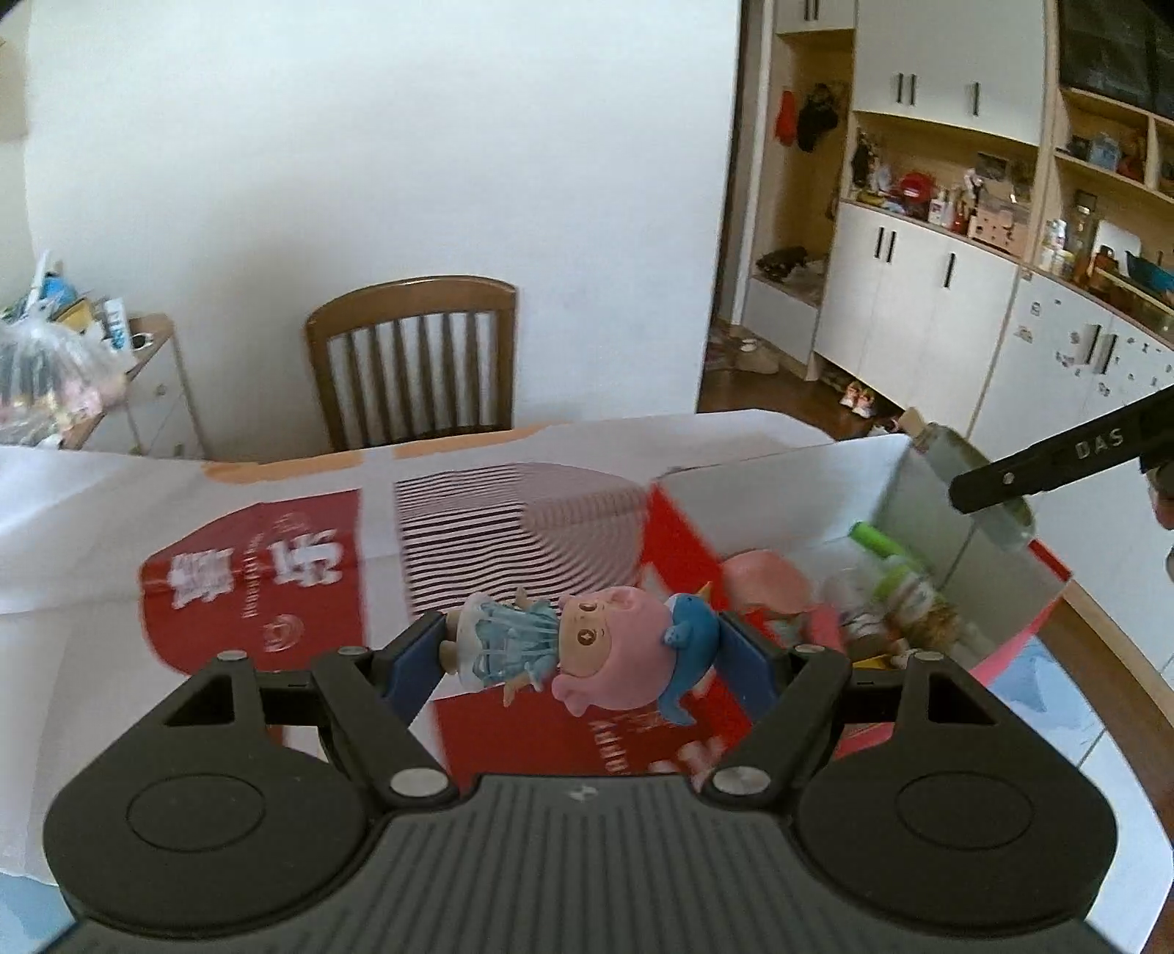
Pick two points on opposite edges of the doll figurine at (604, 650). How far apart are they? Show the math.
True size ≈ 6.7 cm
Edges: (448, 639), (712, 659)
Size in the image = √((712 − 448)² + (659 − 639)²) = 265 px
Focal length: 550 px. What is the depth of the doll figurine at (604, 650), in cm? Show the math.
Distance = focal length × true size / size in the image = 550 × 6.7 / 265 = 13.9 cm
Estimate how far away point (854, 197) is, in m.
2.074
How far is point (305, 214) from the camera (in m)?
0.892
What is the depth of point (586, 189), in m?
1.063
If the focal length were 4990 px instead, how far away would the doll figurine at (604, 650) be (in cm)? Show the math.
Distance = focal length × true size / size in the image = 4990 × 6.7 / 265 = 126.2 cm
